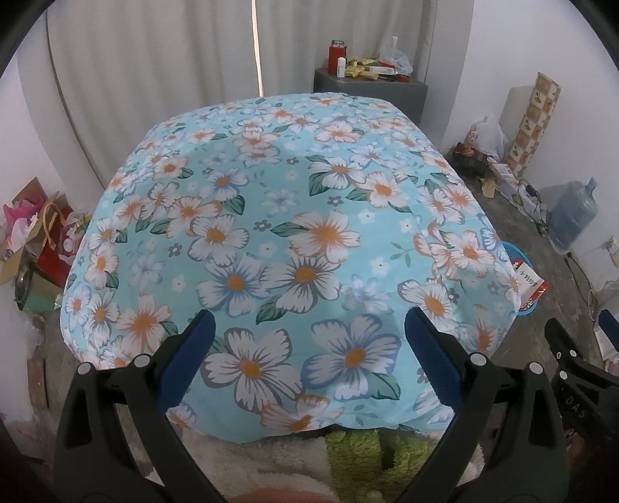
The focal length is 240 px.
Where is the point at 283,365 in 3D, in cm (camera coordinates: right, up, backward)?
(-1.9, -8.5, -15.4)

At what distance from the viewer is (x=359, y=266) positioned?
0.707 feet

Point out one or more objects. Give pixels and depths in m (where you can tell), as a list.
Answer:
- flowered tablecloth (302, 240): 0.232 m
- basket (520, 259)
- packet (532, 286)

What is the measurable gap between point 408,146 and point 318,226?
254 mm

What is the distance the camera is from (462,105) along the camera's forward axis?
97.4 centimetres

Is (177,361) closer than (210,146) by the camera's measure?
Yes

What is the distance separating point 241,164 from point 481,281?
0.337 m

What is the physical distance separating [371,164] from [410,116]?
110.1 cm

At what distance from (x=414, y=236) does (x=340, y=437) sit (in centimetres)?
21.1

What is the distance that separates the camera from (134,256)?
21.9 cm

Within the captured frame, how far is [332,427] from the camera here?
163 millimetres

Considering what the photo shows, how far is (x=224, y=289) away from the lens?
201 millimetres

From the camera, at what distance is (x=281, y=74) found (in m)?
0.934

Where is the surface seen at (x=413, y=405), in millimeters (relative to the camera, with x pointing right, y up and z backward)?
(80, -125, -142)

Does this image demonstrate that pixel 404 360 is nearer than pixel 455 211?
Yes

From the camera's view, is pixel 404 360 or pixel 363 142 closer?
pixel 404 360

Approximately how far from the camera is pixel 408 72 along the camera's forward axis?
0.994 metres

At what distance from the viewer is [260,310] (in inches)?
7.44
